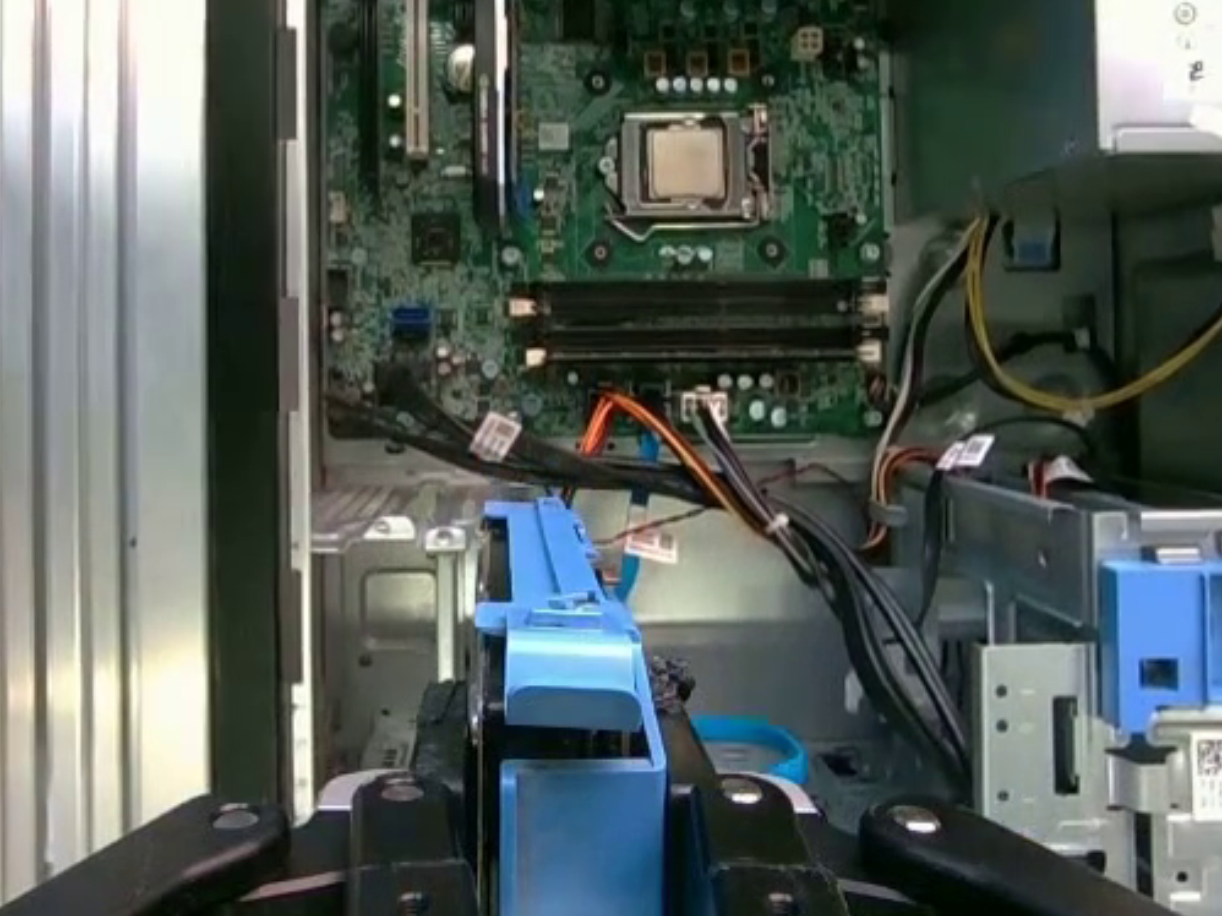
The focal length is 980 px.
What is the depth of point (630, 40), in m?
0.424
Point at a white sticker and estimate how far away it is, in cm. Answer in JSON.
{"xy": [1215, 750], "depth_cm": 27.4}
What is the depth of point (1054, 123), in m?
0.305
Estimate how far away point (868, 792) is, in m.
0.403
